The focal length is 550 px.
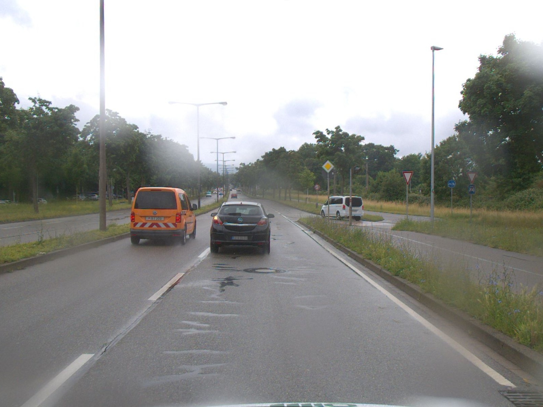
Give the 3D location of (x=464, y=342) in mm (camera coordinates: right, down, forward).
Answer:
(2154, 1475, 6080)

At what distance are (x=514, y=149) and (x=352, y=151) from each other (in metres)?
19.3

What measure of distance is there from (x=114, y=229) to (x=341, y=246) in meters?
9.49

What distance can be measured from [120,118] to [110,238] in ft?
188

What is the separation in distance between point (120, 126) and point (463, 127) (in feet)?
158

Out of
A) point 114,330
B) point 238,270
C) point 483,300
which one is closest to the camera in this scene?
point 114,330

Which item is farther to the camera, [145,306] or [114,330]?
[145,306]

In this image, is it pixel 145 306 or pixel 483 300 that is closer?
pixel 483 300

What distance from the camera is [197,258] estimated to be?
14253mm

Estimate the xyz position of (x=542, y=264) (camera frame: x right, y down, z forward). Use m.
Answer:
(5.76, 1.23, 11.53)

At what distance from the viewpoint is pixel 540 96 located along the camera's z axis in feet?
104

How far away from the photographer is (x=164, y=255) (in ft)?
47.7

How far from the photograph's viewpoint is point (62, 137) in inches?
1755

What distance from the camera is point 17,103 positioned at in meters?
35.8

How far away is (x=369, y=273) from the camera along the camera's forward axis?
11.7 metres

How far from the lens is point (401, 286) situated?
9.92 m

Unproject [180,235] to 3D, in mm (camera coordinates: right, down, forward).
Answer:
(-2784, 922, 16833)

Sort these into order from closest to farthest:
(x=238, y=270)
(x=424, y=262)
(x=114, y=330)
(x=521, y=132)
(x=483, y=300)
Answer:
(x=114, y=330)
(x=483, y=300)
(x=424, y=262)
(x=238, y=270)
(x=521, y=132)

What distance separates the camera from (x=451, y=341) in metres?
5.88

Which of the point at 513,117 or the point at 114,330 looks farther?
the point at 513,117

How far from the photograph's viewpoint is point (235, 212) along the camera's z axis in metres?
14.4

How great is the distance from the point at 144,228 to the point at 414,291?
9664 millimetres

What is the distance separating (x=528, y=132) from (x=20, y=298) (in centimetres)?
3040
